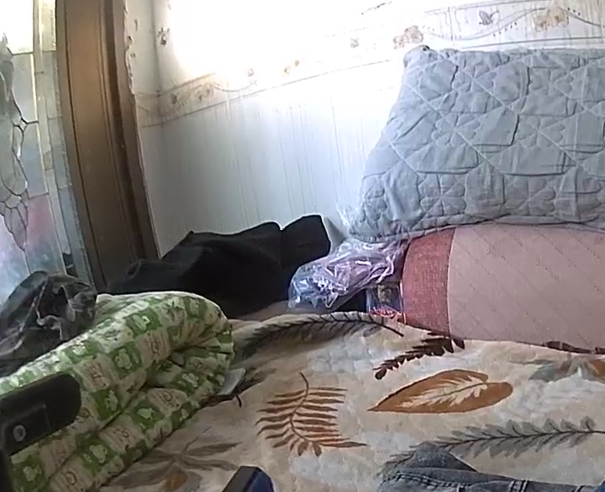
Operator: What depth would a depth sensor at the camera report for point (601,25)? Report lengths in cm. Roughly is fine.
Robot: 77 centimeters
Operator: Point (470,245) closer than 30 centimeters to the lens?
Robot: no
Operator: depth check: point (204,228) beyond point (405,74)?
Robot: yes
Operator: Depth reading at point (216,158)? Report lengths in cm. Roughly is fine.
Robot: 136 centimeters
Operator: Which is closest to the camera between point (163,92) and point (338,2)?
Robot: point (338,2)
